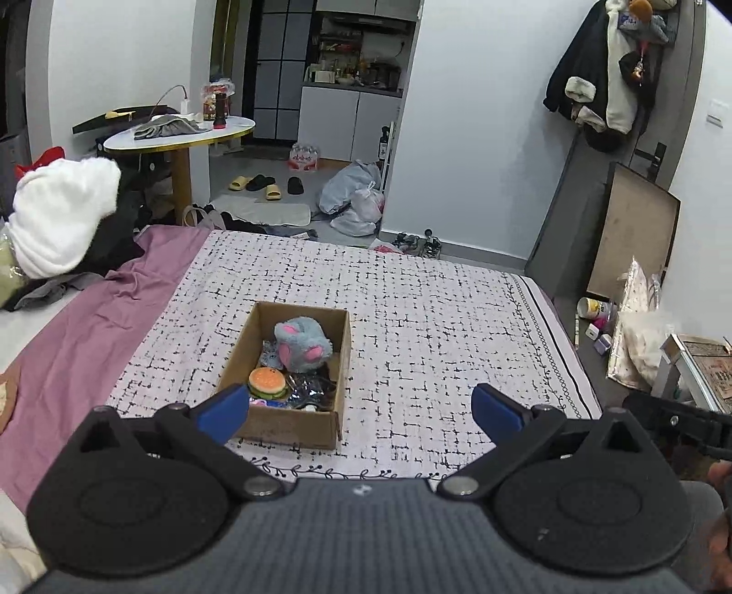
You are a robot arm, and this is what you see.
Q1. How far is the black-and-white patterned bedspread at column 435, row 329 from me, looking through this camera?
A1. roughly 67.7 centimetres

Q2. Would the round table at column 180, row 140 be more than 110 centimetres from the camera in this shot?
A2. no

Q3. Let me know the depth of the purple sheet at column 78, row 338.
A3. roughly 50.0 centimetres

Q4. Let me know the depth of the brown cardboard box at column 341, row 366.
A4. roughly 43.5 centimetres

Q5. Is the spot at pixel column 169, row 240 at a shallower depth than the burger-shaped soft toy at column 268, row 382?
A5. no

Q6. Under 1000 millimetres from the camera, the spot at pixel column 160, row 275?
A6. yes

